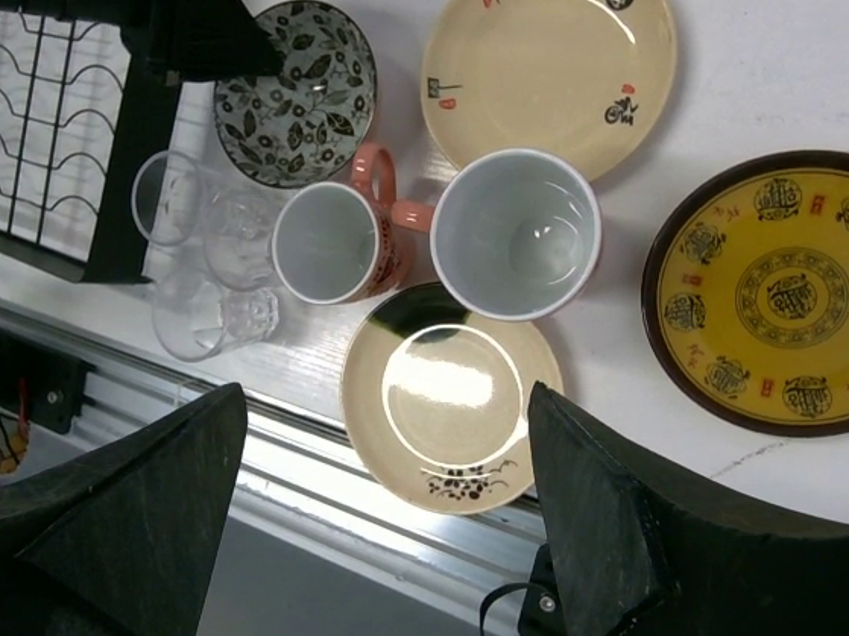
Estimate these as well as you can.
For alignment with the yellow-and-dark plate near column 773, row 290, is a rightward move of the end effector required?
Yep

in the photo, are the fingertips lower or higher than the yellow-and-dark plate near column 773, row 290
Lower

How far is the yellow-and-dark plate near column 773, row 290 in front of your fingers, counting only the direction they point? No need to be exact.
6 in

